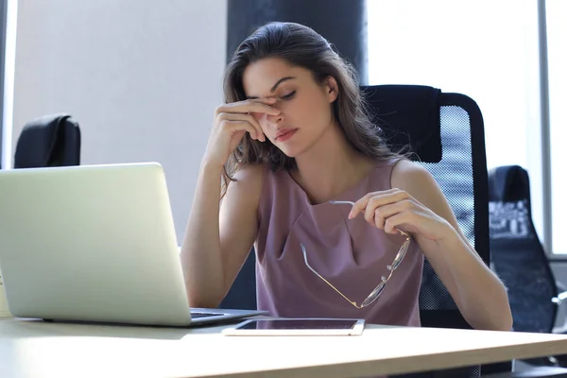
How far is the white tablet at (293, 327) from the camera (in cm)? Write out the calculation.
Edge pixels: (227, 328), (364, 328)
Actual span ≈ 19.5 cm
Span in the image = 364 − 227 = 137 px
Focal length ≈ 1350 px
Depth = focal length × actual span / span in the image = 1350 × 19.5 / 137 = 192.2 cm
